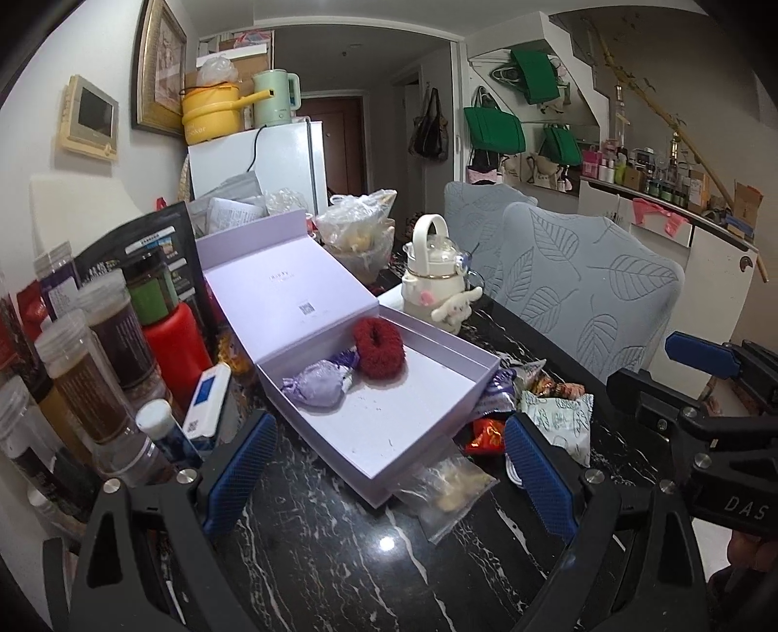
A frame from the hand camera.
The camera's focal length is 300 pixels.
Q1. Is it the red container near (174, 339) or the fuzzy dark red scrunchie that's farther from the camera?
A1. The fuzzy dark red scrunchie

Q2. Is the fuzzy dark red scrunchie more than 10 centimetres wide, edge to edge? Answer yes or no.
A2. No

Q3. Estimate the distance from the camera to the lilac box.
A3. Roughly 42.8 centimetres

